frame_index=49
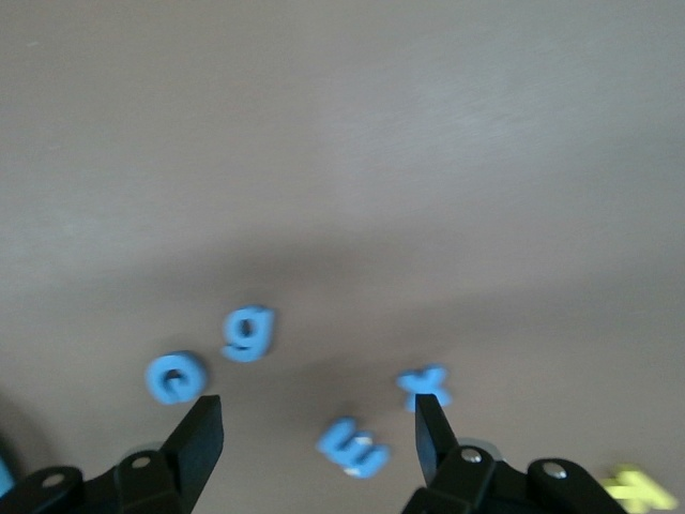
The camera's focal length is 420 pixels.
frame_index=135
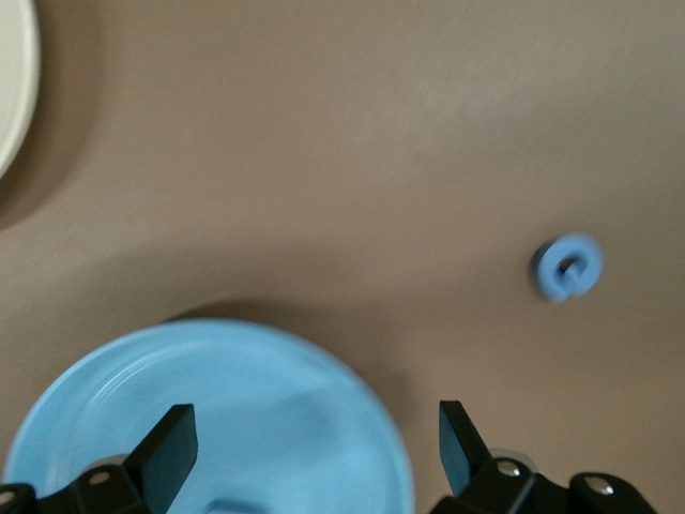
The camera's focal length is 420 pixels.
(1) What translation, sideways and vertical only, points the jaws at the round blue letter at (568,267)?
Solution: Right 12.9 cm; up 4.9 cm
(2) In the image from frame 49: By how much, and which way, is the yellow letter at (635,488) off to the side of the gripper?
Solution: Right 18.4 cm
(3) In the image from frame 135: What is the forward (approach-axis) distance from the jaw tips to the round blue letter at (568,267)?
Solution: About 5.7 cm
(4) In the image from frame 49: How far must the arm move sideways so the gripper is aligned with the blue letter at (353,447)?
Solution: Right 1.7 cm
